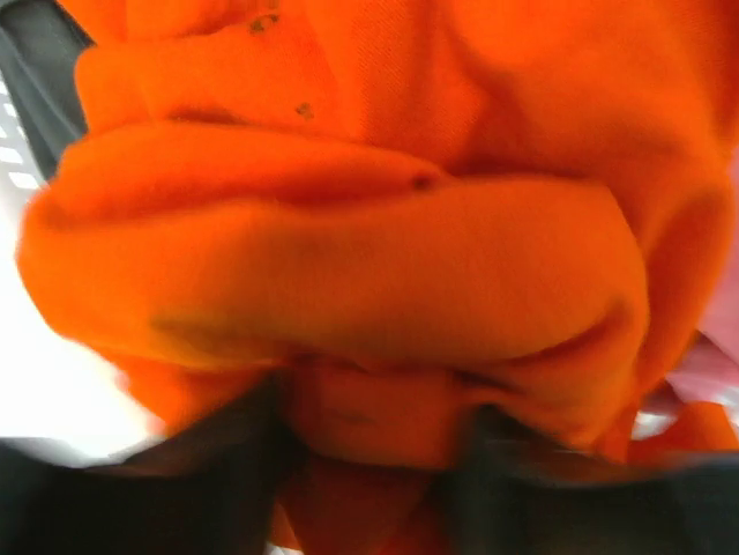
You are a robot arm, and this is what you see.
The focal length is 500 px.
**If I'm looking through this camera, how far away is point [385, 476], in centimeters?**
roughly 10.9 centimeters

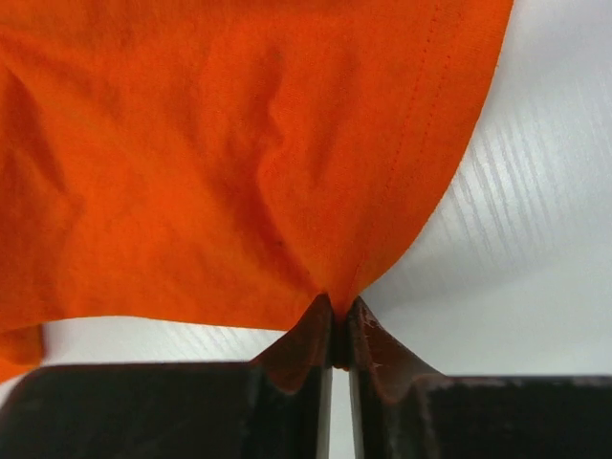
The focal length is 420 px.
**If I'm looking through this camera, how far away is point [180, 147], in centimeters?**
roughly 13.1 centimeters

